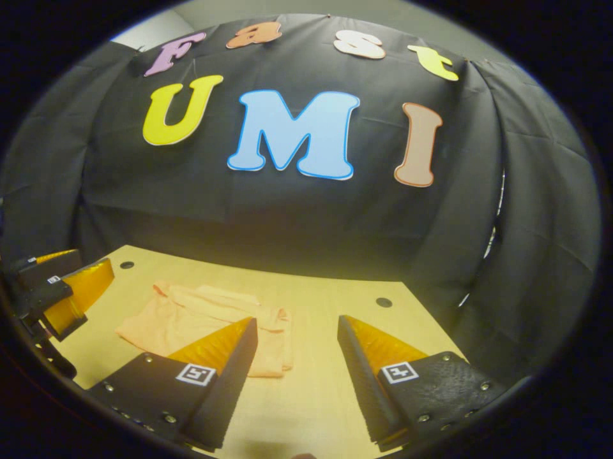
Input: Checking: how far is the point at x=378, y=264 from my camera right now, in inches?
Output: Roughly 25.7 inches from the viewpoint.
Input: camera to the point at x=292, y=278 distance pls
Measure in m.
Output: That's 0.625 metres.
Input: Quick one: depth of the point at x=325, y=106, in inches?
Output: Approximately 18.5 inches.
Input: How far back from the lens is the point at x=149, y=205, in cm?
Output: 53.3 centimetres, roughly.
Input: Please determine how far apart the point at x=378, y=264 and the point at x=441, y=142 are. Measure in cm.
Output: Around 51.8 centimetres, point to point.
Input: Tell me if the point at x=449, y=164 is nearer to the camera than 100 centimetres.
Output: Yes
